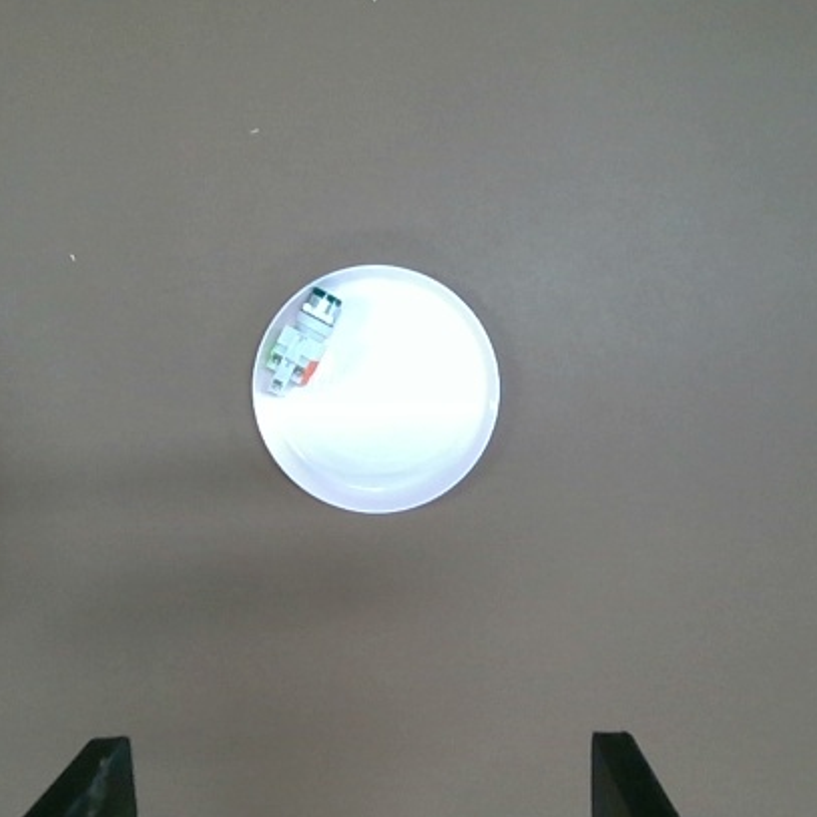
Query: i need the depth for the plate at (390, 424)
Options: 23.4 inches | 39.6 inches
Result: 23.4 inches
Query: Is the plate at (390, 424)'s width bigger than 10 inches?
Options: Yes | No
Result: No
